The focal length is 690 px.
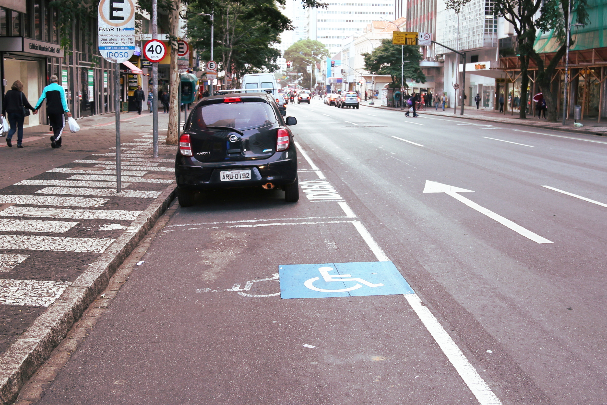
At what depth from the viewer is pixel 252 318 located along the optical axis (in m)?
5.19

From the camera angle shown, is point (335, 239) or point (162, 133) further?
point (162, 133)

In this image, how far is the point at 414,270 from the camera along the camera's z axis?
21.1ft

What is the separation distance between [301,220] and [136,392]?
522 centimetres

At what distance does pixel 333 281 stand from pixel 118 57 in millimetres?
6116

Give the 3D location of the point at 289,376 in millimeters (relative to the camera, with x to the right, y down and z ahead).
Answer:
(-87, 1026, 4129)

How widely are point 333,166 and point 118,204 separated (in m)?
6.36

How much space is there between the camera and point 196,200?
11017mm

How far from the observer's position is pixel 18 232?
7.70 metres

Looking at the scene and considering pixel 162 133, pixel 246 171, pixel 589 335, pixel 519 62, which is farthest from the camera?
pixel 519 62

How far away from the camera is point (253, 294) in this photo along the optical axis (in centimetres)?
581

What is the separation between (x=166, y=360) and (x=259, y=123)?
5.76 metres

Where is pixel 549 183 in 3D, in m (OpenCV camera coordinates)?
(4.33, -0.34, 12.23)

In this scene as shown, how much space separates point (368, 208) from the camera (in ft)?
32.1

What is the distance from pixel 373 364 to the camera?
14.1 ft

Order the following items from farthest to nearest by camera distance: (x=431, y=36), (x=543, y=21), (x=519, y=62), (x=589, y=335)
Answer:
1. (x=431, y=36)
2. (x=519, y=62)
3. (x=543, y=21)
4. (x=589, y=335)

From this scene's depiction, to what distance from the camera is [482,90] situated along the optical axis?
6655 centimetres

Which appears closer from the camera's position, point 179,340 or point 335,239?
point 179,340

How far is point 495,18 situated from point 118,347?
6016cm

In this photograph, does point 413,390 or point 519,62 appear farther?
point 519,62

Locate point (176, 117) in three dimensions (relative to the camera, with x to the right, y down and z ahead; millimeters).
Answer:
(-3641, -2445, 19701)

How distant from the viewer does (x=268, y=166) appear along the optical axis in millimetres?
9685

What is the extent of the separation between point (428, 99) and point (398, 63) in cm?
742
